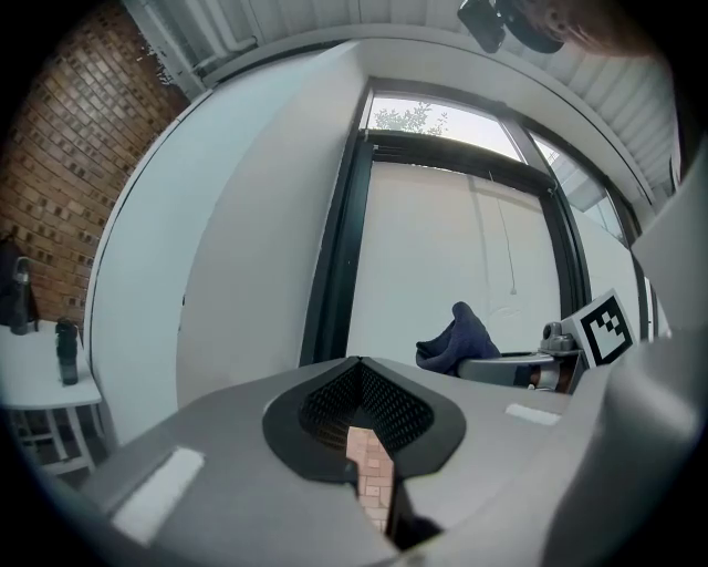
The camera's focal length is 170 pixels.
Would the spot at pixel (288, 165) be farther from the viewpoint than the spot at pixel (211, 354)? Reply YES or NO.

YES

Compare the depth of the spot at pixel (407, 200) and the spot at pixel (323, 137); which is closer to the camera?

the spot at pixel (323, 137)

How far is the spot at pixel (407, 200) located from the spot at pixel (375, 268)? Answer in cm.

approximately 26.6 centimetres

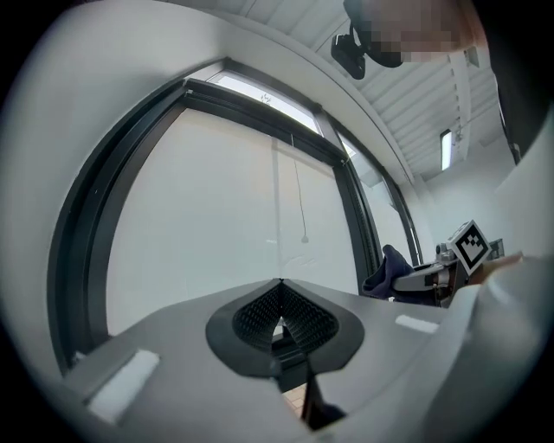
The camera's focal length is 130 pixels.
Would the spot at pixel (318, 126) be farther from the viewpoint than the spot at pixel (341, 114)? Reply YES or NO.

NO

Compare the depth of the spot at pixel (389, 272) and the spot at pixel (294, 228); which is closer to the camera?

the spot at pixel (389, 272)

How far is the spot at pixel (308, 112) located from the spot at pixel (318, 126)? Answer in cm.

approximately 28.2 centimetres

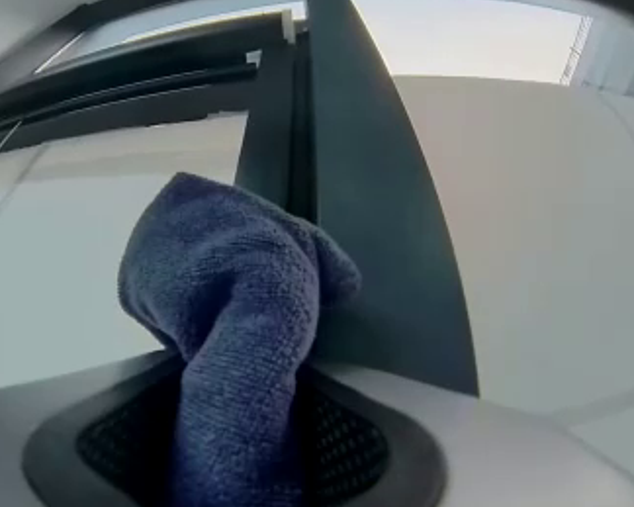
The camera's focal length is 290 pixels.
Would the spot at pixel (325, 224) be farther from the viewpoint than the spot at pixel (452, 104)? Reply YES or NO.

NO

Compare the depth of the spot at pixel (20, 376) and the spot at pixel (124, 149); which is closer to the camera?

the spot at pixel (20, 376)

How far is the spot at pixel (124, 149) located from the spot at pixel (20, 376)? Answer in cm.

approximately 29.2 centimetres

